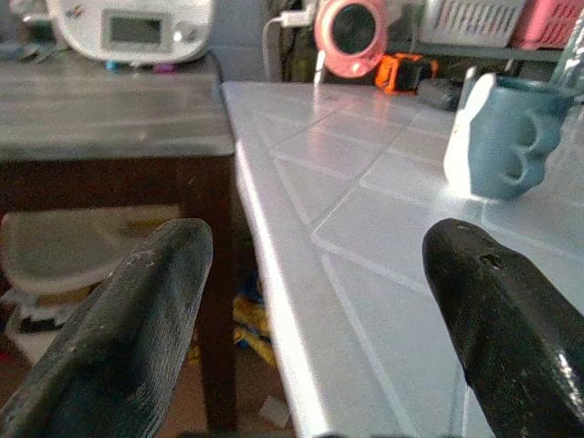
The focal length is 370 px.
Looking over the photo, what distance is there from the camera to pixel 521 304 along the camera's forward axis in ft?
0.211

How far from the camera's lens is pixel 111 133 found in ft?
1.319

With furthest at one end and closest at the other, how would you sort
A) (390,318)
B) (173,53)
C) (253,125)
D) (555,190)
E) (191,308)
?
(173,53) > (253,125) > (555,190) > (390,318) > (191,308)

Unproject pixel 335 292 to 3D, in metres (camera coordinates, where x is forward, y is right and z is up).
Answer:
(0.201, 0.023, -0.040)

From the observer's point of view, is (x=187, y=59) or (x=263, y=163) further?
(x=187, y=59)

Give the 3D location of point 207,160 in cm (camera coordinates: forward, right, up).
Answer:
(41.0, -9.3, 6.4)

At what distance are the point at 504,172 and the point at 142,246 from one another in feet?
0.959

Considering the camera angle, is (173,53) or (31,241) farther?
(31,241)

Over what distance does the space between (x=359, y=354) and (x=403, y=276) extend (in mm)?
69

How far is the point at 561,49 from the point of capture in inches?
31.00

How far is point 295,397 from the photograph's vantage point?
6.37 inches

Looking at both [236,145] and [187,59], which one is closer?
[236,145]

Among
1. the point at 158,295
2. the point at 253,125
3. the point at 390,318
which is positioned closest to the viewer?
the point at 158,295

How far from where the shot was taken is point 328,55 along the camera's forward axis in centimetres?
66.4

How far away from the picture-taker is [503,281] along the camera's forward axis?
69mm

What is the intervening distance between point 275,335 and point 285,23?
69.3cm

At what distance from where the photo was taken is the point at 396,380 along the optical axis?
15.6cm

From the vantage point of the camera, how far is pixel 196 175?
0.421 metres

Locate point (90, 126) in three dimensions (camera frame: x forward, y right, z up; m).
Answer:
(0.417, -0.226, 0.103)

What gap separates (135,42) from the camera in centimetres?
66.4

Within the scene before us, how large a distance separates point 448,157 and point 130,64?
59.7 cm

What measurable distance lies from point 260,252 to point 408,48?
2.085ft

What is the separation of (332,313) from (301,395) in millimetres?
44
